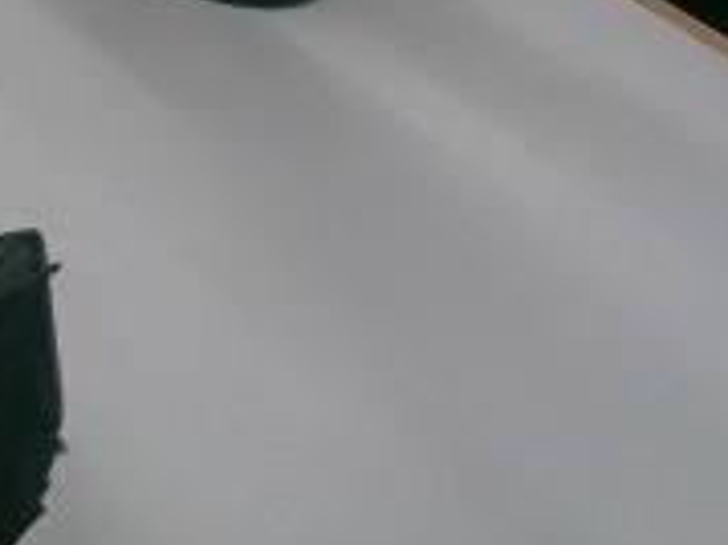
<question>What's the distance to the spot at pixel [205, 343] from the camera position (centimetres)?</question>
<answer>Roughly 17.8 cm.</answer>
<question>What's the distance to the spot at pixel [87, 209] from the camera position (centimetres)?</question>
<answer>Roughly 19.5 cm.</answer>
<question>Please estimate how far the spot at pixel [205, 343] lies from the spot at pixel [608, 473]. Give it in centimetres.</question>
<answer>Roughly 8.8 cm.</answer>
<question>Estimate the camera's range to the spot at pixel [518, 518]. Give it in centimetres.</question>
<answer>Roughly 17.3 cm.</answer>
